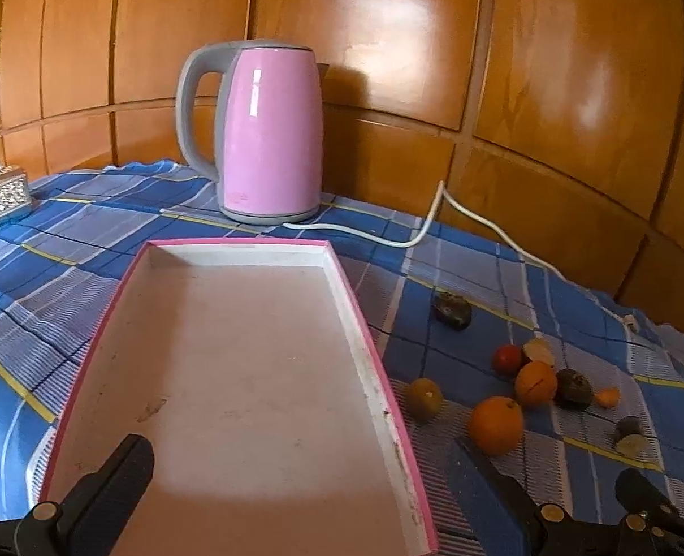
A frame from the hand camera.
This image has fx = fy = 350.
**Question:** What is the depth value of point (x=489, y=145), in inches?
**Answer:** approx. 20.1 inches

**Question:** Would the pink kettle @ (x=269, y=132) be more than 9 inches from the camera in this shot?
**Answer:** yes

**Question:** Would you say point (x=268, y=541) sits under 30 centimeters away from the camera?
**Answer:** yes

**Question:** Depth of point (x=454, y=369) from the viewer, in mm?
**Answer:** approx. 277 millimeters

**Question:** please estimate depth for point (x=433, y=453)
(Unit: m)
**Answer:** approx. 0.199 meters

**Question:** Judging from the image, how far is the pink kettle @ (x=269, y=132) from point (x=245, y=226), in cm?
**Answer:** approx. 12.8 centimeters

